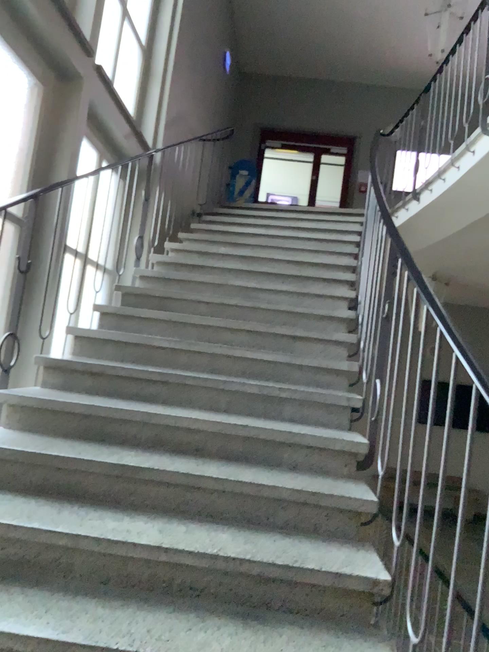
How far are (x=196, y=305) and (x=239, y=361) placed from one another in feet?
2.43

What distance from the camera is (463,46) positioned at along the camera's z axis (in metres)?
4.14

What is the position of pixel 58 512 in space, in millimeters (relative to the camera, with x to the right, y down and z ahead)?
(-627, 654, 1852)

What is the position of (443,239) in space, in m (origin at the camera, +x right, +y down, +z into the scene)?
(1.83, -0.73, 5.00)

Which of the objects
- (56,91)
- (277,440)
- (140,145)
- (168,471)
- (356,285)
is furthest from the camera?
(140,145)

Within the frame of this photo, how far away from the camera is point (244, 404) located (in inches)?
102

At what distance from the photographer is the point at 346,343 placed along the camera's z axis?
3.21 m

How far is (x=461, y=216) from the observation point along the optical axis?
4504 millimetres

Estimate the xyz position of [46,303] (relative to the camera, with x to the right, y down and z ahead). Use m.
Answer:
(-0.98, -0.08, 2.72)

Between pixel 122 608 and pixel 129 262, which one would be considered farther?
pixel 129 262

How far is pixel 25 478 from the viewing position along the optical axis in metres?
2.02

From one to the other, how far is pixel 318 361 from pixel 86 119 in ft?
7.64

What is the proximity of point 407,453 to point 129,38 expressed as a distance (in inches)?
159

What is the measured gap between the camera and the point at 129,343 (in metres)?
3.04

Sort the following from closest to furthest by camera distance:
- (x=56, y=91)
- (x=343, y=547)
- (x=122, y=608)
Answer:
(x=122, y=608), (x=343, y=547), (x=56, y=91)

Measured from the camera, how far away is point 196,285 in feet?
12.7

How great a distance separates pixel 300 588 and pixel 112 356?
1684 mm

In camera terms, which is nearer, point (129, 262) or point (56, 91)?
point (56, 91)

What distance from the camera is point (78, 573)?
1.70 meters

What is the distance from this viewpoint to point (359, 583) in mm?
1683

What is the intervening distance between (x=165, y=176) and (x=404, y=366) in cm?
340

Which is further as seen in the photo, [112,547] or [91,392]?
[91,392]

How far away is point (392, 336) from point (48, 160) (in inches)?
95.3
